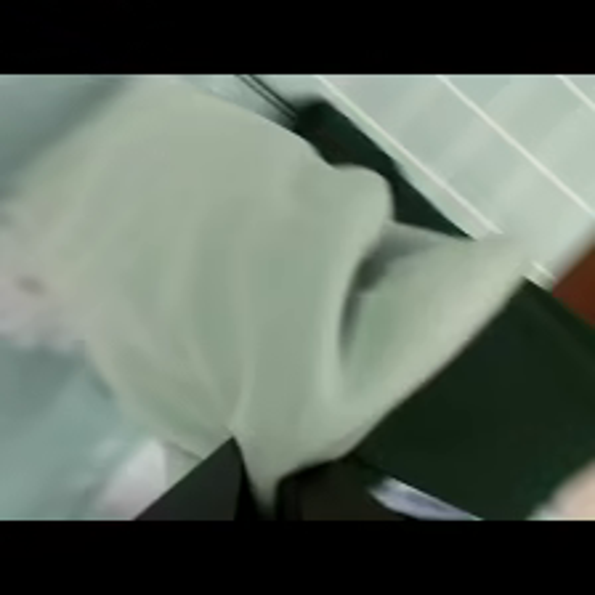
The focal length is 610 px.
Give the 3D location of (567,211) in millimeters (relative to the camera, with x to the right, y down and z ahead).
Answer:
(238, -93, 472)

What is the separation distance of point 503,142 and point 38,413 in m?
0.407

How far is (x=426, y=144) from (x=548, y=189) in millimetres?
102

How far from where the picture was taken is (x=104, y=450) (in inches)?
18.87

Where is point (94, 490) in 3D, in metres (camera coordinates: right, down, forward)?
(-0.131, 0.127, 0.485)

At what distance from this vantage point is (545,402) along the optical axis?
0.485 meters

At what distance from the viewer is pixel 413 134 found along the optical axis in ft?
1.488

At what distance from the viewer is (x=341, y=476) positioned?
0.513ft

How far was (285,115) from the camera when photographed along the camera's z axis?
17.45 inches

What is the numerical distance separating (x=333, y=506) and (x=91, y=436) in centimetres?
36.9

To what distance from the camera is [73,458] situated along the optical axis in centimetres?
47.7

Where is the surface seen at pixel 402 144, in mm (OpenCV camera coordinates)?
(107, -139, 454)

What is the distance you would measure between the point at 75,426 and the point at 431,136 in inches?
13.71

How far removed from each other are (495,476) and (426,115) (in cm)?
29.1

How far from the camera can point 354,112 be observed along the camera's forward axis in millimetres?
448

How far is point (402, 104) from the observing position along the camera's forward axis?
17.68 inches

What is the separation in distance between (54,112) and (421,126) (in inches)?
10.37

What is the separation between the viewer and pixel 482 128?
0.456m
